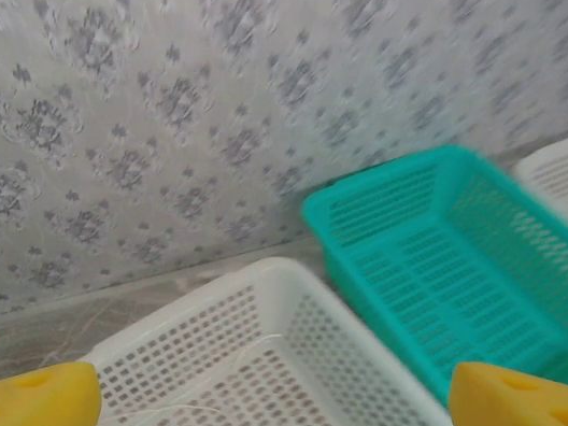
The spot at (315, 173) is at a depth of 51.5 cm.
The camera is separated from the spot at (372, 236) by 57.1 cm.
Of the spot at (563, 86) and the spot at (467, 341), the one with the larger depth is the spot at (563, 86).
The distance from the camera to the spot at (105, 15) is 30.9 cm.
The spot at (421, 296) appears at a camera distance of 52.2 cm.
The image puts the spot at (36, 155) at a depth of 36.4 cm.
